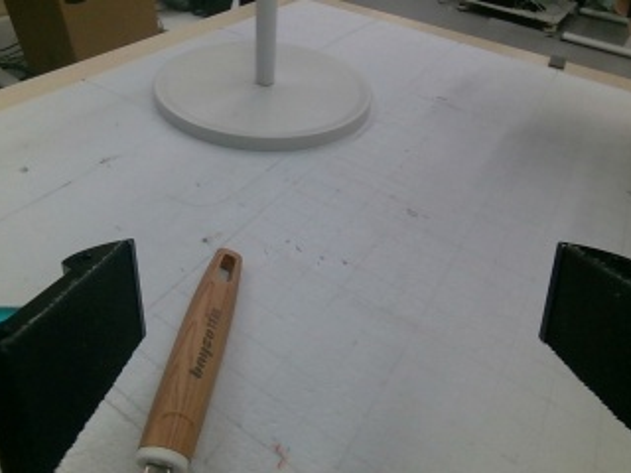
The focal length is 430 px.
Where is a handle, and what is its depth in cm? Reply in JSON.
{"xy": [188, 381], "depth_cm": 18.2}
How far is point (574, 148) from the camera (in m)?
0.402
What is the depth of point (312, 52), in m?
0.485
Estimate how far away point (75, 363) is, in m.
0.071
